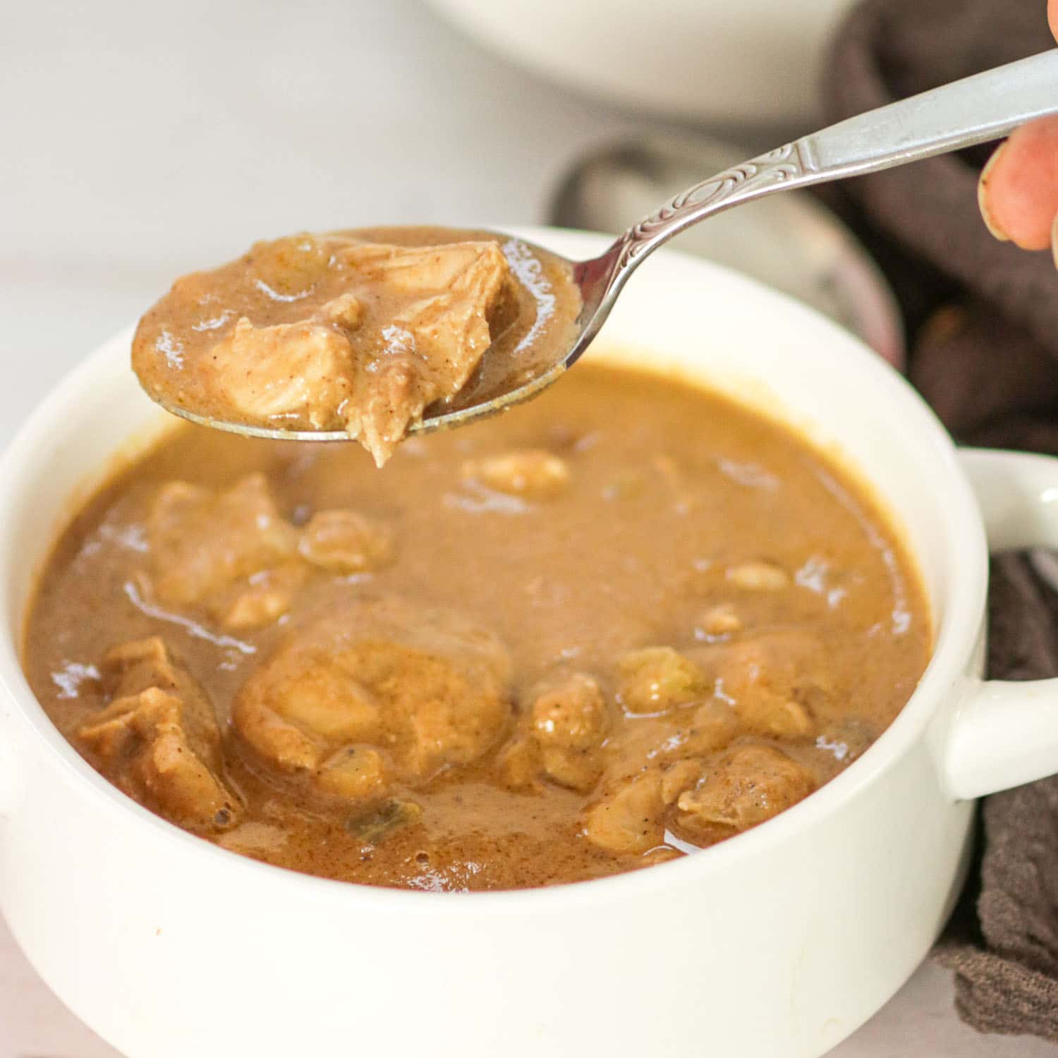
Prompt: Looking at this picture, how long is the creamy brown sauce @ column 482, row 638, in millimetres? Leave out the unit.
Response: 120

